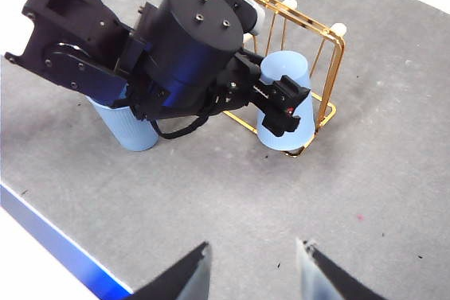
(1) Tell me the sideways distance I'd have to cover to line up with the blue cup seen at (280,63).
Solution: Right 0.023 m.
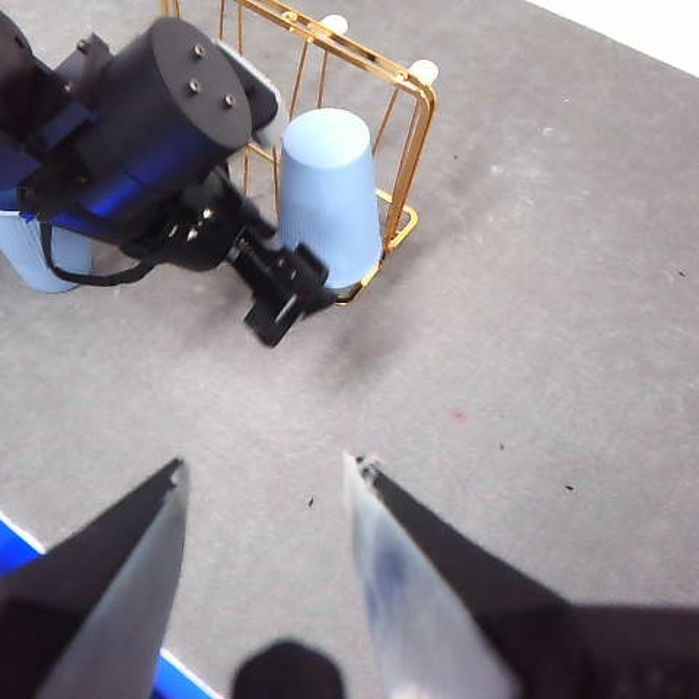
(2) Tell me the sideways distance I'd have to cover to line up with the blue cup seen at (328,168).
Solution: Right 0.031 m.
